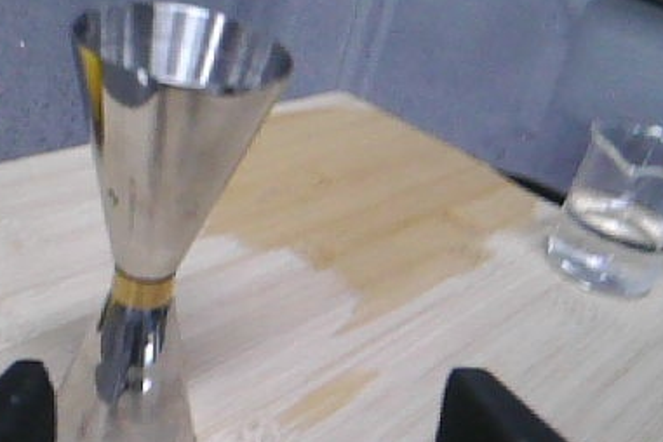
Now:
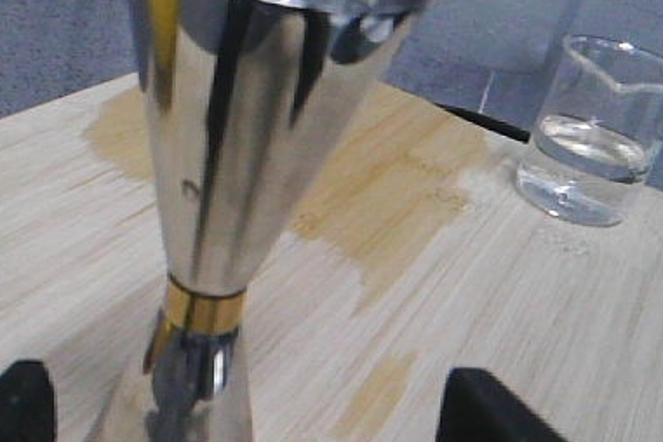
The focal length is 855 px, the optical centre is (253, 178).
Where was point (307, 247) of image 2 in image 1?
[315, 275]
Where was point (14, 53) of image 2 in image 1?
hidden
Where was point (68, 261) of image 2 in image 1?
[106, 258]
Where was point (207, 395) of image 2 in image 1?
[140, 357]
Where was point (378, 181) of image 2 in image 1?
[408, 230]
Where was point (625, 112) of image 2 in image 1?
[646, 192]
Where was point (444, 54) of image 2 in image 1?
[541, 128]
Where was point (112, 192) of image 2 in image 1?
hidden
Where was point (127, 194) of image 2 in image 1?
hidden
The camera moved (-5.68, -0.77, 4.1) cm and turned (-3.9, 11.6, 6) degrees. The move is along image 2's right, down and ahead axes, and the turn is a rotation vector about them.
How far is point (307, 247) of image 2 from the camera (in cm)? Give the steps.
In image 1: (315, 275)
Lens distortion: small
With the camera's turn undone = (315, 275) rotated by (3.9, -11.6, -6) degrees = (148, 219)
Disparity in x = 148 - 307 = -159 px
Pixels from centre = 148 - 253 = -105 px
Depth = (focal length * move right - pixels from centre * move ahead) / disparity = (855 * (-5.68) - (-105) * 4.1) / (-159) = (-4856.4 - (-430.5)) / (-159) = -4425.9 / (-159) = 27.8 cm
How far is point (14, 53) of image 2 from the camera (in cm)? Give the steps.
In image 1: hidden, so can't triangulate
Depth by eye ≈ 41.3 cm
